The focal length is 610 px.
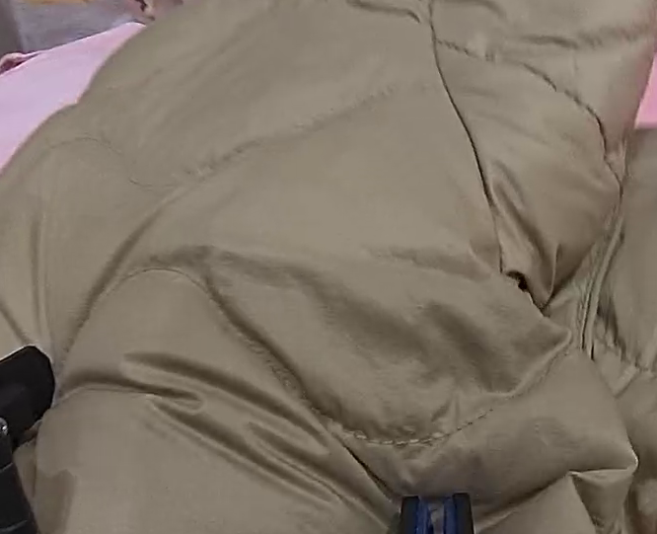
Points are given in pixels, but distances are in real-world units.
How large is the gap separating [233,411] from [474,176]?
71 millimetres

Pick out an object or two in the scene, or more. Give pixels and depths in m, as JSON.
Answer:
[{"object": "folded tan jacket", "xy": [339, 297], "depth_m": 0.116}]

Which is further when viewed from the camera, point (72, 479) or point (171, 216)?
point (171, 216)

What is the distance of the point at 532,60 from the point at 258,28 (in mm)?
99

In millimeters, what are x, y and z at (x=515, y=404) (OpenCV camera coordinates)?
(35, 25, 108)

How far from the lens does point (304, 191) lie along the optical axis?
13.4 cm

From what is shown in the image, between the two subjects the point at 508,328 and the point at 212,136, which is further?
the point at 212,136

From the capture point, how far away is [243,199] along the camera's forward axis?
0.447 ft

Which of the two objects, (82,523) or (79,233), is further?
(79,233)

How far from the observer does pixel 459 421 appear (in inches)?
4.34

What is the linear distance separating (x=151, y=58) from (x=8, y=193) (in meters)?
0.073

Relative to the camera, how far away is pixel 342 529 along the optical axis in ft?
0.342

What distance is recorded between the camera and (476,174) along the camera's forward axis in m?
0.131

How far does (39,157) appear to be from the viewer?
7.42 inches

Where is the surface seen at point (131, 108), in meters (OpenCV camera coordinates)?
(-0.067, -0.054, 0.195)

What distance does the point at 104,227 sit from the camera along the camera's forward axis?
157 millimetres

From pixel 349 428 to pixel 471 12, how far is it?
0.126 metres

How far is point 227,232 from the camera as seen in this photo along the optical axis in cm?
13.1
